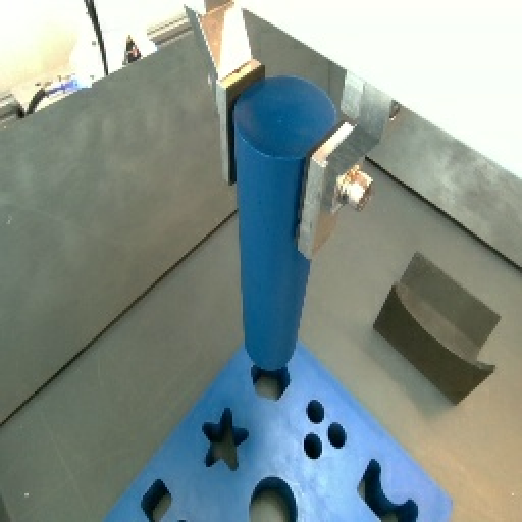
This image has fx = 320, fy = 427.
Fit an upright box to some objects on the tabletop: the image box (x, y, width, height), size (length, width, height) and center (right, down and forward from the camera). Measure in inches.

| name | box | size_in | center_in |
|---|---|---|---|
| dark gray curved block | [373, 253, 127, 151] | [4.8, 4.5, 2.5] | [9.3, 2.2, 16.6] |

